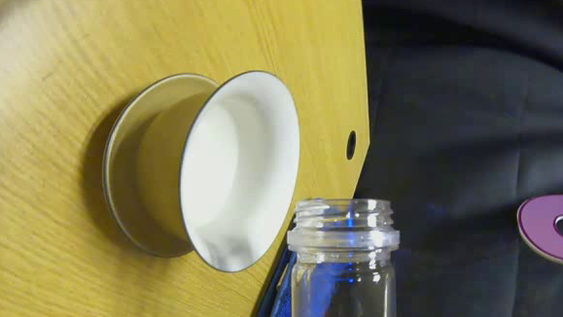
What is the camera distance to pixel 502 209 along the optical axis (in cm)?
42.8

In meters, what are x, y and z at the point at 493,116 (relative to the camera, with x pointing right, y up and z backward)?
(0.393, 0.119, -0.500)

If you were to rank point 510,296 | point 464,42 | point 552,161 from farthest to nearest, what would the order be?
point 464,42 > point 552,161 > point 510,296

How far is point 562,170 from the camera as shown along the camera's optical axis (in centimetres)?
45.0

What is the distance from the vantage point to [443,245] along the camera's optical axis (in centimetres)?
45.4

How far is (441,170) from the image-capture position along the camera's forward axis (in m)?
0.505

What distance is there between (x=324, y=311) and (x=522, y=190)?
562 millimetres

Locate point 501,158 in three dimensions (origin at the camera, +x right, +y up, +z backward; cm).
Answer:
(38.9, 2.2, -46.6)

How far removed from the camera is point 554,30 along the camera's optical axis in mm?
461

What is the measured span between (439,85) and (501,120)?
0.146m

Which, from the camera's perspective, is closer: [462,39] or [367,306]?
[367,306]

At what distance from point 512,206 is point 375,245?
0.490m

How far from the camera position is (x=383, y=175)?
55.6 centimetres

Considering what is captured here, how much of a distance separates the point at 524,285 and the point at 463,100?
41.1 centimetres

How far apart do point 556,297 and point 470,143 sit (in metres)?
0.353

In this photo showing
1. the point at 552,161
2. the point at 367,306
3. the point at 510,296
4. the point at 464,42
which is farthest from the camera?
the point at 464,42

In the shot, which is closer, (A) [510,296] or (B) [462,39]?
(A) [510,296]

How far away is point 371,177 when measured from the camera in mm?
566

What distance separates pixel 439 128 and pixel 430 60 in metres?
0.188

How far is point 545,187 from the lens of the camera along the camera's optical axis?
0.448 meters

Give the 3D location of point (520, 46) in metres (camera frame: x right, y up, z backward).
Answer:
(0.485, 0.331, -0.506)

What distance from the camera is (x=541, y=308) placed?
12.19 inches

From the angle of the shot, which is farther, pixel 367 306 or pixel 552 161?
pixel 552 161
